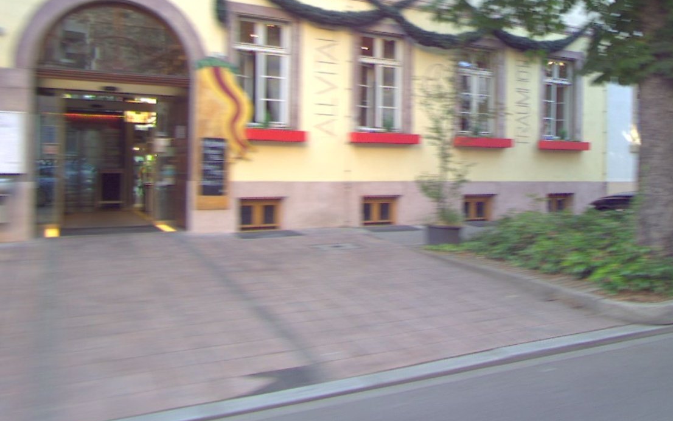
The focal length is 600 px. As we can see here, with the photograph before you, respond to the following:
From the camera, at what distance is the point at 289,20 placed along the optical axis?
1084cm

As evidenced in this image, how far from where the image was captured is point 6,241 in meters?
9.27

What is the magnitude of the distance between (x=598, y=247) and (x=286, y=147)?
581 centimetres

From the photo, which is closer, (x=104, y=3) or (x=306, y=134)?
(x=104, y=3)

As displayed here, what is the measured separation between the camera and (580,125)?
13890mm

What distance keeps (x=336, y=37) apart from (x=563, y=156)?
20.7 ft

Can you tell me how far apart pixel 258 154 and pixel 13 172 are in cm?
365

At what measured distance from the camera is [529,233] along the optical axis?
8.28m

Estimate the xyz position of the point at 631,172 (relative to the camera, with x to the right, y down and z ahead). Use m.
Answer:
(3.46, -0.41, 6.69)

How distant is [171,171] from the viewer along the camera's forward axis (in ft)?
38.2

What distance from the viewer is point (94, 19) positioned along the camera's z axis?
36.6ft

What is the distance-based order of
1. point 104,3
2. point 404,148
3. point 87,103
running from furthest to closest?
point 87,103, point 404,148, point 104,3

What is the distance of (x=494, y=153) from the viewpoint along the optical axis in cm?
1290

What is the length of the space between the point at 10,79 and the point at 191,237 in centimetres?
341

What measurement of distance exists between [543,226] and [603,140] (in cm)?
815

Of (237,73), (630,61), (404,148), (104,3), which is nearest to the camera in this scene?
(630,61)

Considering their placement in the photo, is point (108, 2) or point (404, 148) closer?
point (108, 2)

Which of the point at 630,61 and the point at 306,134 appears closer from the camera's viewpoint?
the point at 630,61

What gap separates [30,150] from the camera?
35.7ft

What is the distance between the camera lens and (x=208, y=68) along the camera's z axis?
33.6 feet

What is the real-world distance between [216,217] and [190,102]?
1904 mm

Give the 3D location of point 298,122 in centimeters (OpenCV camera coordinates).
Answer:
(-67, -154, 1099)

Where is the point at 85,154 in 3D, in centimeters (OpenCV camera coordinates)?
(-670, -149, 1694)
